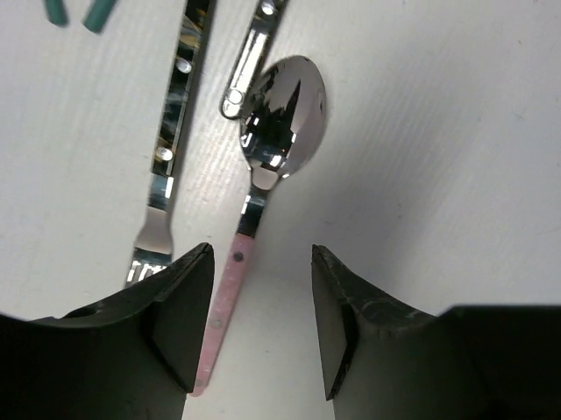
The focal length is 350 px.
The estimated depth of the point at column 94, row 281 from the camera is 0.215m.
When the point at column 134, row 329 and the point at column 146, row 221 are compared by camera distance, the farther is the point at column 146, row 221.
From where the picture was taken, the point at column 390, row 211 is about 0.195m away.
From where the picture was taken, the point at column 353, row 15 is about 0.173m away.
Relative to the camera, the point at column 471, row 169 sits at a depth of 0.187m.
